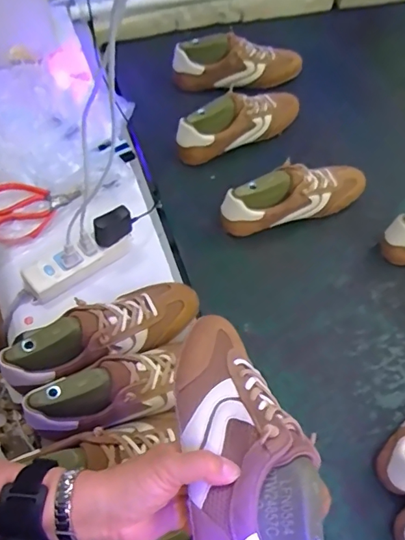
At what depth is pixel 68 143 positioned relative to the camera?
2.757 ft

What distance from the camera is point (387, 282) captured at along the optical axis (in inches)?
31.01

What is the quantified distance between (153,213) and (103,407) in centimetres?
33.9

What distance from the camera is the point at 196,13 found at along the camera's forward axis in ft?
3.71

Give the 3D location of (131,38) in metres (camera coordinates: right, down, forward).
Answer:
(-0.159, -0.504, 1.121)

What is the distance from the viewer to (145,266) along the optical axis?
74.8cm

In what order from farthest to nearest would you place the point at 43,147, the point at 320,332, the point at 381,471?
1. the point at 43,147
2. the point at 320,332
3. the point at 381,471

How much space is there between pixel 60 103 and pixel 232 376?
0.63m

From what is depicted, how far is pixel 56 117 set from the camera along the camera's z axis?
2.721ft

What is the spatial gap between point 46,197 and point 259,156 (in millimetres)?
397

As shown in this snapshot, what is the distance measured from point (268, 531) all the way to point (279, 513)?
0.01 metres

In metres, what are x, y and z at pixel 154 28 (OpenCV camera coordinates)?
(-0.108, -0.523, 1.123)

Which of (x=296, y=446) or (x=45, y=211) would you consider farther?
(x=45, y=211)

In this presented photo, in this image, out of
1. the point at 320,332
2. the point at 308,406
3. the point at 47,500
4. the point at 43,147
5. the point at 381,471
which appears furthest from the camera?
the point at 43,147

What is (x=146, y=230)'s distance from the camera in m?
0.74

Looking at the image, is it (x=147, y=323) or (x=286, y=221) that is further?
(x=286, y=221)

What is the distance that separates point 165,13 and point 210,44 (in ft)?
0.64

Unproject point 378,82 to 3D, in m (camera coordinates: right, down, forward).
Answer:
(0.375, -0.393, 1.089)

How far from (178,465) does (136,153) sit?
2.138ft

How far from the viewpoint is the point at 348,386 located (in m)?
0.67

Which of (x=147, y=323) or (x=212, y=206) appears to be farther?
(x=212, y=206)

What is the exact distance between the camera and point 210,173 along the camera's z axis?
2.992ft

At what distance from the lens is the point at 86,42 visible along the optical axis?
42.66 inches
